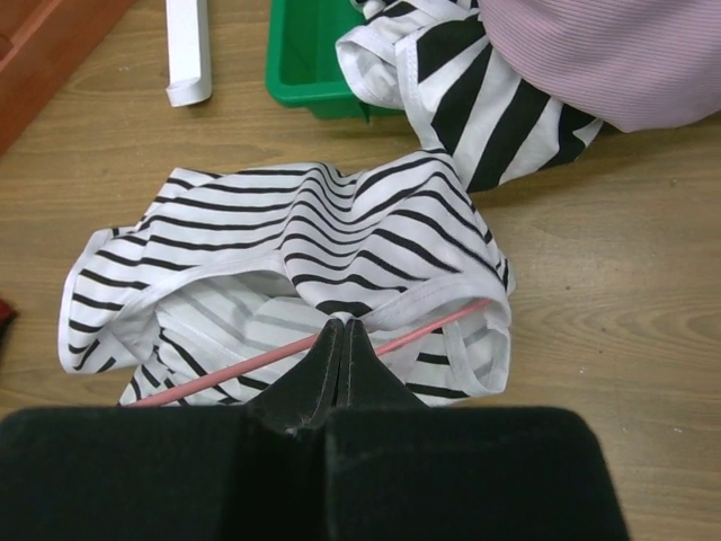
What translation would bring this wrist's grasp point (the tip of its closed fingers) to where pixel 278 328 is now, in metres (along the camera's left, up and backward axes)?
(0.050, -0.017, -0.144)

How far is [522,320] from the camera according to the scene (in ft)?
1.01

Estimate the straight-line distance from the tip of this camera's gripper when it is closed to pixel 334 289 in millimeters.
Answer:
47

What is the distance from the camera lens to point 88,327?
0.30 meters

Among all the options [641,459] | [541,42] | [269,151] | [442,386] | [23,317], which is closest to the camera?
[541,42]

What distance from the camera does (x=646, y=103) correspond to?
0.21m

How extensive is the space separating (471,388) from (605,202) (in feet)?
0.54

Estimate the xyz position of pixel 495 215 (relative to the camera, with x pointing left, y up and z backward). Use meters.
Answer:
(-0.095, 0.041, -0.319)

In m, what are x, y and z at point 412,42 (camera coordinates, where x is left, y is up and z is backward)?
(-0.026, 0.123, -0.235)

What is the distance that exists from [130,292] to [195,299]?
4.6 centimetres

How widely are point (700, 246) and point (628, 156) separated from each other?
7.5 centimetres

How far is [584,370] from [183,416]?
1.022 ft

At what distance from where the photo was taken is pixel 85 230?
15.92 inches

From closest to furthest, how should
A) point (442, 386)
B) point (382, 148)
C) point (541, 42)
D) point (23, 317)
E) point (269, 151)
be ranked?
point (541, 42) → point (442, 386) → point (382, 148) → point (269, 151) → point (23, 317)

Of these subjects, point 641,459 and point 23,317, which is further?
point 23,317

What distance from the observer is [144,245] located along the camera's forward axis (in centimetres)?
32.4

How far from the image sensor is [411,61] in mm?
236

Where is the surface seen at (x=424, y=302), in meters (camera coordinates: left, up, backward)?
(-0.026, -0.013, -0.190)

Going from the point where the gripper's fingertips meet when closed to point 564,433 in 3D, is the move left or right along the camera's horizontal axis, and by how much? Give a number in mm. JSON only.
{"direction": "right", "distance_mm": 21}

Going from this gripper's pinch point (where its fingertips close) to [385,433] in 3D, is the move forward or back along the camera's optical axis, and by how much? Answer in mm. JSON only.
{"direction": "back", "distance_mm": 116}

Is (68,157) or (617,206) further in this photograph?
(68,157)

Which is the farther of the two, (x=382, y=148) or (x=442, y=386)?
(x=382, y=148)

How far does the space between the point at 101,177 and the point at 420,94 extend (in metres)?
0.32

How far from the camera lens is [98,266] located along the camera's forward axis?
318mm

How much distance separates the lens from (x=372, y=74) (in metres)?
0.27

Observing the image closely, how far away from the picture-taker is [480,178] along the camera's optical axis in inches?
10.44

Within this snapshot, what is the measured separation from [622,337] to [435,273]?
171 mm
